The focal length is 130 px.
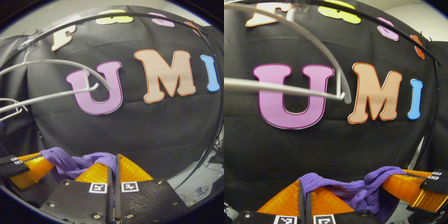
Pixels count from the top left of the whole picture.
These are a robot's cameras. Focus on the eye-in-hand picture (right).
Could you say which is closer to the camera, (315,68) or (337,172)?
(315,68)

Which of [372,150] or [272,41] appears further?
[372,150]

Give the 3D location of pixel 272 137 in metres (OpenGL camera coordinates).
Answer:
(-0.236, -0.111, -0.432)

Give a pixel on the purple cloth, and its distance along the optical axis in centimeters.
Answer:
(353, 188), 12.2 centimeters

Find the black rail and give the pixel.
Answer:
[368,17]

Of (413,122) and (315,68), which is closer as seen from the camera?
(315,68)

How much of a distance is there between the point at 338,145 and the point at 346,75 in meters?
0.339

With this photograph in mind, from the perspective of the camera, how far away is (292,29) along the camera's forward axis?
0.419 m

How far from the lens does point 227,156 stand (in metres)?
0.346

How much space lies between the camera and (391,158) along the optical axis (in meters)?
0.647

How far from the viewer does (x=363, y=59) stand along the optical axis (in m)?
0.538

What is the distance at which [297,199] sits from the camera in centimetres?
8.2

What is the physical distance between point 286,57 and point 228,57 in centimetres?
24.5

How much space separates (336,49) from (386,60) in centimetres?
28.8

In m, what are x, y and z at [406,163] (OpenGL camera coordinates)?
(0.470, -0.342, -0.666)

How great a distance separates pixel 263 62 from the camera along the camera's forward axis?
15.76 inches

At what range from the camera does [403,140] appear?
674mm

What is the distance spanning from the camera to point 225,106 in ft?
1.134

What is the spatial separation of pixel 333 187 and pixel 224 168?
52.8cm
